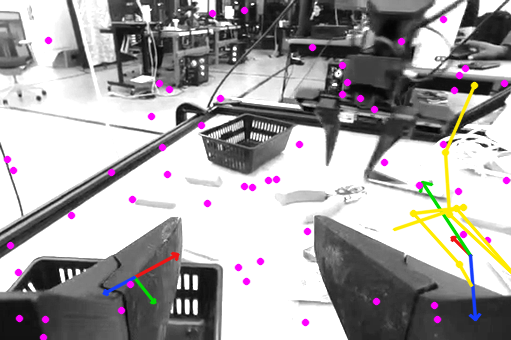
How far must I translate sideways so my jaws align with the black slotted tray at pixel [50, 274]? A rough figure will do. Left 146 mm.
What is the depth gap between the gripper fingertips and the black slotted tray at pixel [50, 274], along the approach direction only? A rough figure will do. 107 mm.
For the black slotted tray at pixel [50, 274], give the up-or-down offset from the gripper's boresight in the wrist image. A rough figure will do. Down 106 mm.
